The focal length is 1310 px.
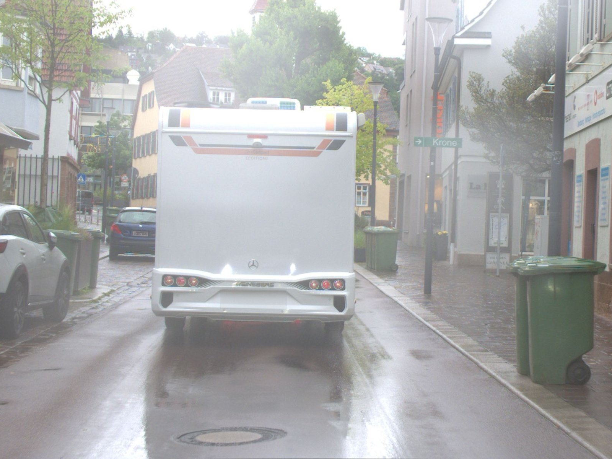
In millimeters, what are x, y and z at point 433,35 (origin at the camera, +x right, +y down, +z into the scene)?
(5193, -7869, 53514)

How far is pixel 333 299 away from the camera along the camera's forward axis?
14.1m

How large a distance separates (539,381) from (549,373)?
0.39m

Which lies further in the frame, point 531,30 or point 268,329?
point 531,30

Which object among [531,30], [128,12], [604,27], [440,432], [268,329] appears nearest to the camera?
[440,432]

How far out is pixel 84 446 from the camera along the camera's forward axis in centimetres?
841

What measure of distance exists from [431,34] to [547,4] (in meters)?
17.5

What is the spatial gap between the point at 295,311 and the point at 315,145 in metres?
1.80

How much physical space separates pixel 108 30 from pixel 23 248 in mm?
8251

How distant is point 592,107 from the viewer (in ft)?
72.1

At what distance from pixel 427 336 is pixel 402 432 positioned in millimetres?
7006

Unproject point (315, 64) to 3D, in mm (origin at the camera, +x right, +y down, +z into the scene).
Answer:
(439, -7391, 59060)

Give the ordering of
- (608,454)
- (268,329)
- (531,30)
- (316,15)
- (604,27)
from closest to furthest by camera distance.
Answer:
(608,454)
(268,329)
(604,27)
(531,30)
(316,15)

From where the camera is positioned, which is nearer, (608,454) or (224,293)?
(608,454)

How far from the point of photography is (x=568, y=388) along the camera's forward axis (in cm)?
1132

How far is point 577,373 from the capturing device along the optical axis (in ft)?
36.9

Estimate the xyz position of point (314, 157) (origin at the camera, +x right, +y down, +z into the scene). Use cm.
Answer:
(10, -78, 1417)

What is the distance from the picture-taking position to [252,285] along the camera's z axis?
46.3ft

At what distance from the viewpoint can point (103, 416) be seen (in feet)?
31.2

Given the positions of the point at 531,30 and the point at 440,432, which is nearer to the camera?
the point at 440,432

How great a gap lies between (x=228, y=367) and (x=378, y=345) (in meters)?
1.66

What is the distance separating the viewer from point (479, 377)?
12270mm

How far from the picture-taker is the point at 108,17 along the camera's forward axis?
2241cm
